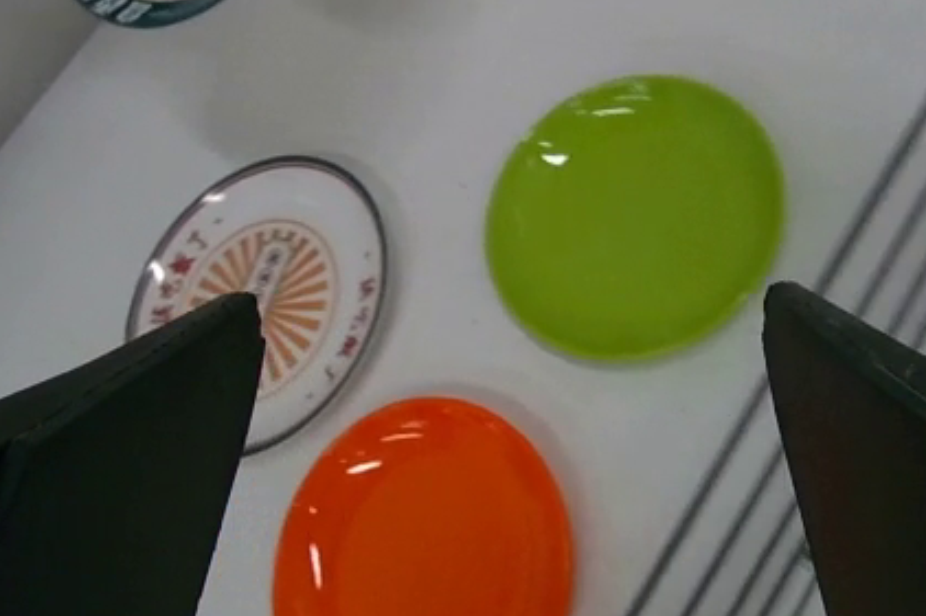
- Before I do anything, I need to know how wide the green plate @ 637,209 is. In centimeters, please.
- Best guess: 15.1 centimeters.
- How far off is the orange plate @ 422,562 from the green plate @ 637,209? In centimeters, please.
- Just about 19.5 centimeters.
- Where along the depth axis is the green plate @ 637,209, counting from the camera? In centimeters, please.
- The depth is 43.4 centimeters.
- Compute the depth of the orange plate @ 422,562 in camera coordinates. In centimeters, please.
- Estimated at 39.6 centimeters.
